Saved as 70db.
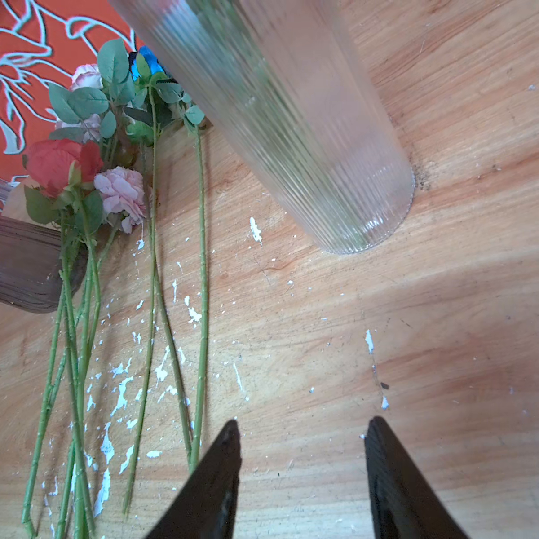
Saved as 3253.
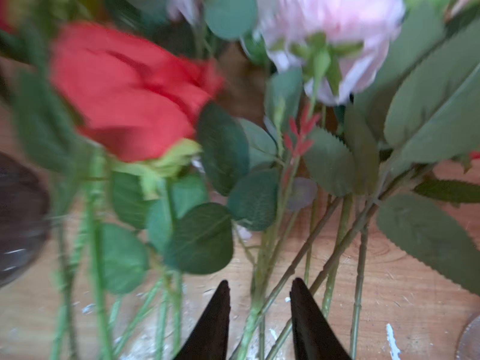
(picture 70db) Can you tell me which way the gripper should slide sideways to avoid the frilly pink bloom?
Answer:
right
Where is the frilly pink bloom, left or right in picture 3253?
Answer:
right
